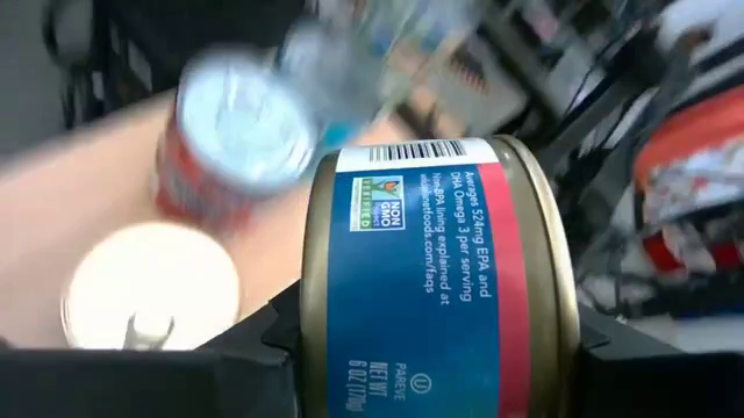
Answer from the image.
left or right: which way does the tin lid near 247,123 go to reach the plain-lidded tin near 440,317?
Right
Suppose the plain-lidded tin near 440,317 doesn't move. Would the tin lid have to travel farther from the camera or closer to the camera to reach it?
Closer
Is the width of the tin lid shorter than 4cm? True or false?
False
